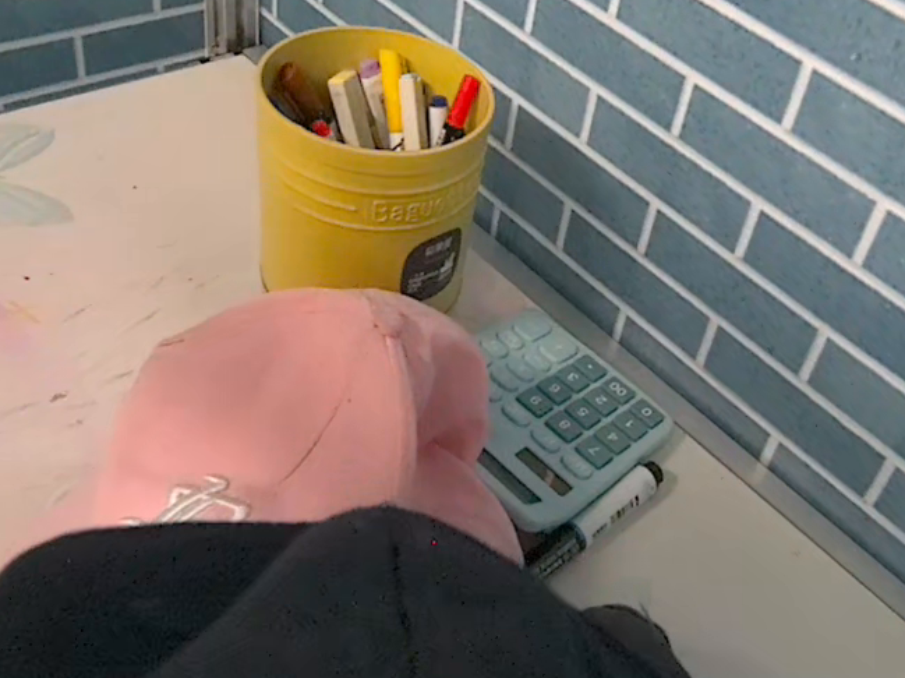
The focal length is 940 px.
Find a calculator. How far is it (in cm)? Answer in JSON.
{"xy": [578, 422], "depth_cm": 52.3}
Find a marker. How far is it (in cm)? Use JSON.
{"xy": [632, 491], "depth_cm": 50.5}
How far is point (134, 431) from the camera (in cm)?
39.0
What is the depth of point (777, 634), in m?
0.475
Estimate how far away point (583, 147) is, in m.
0.596
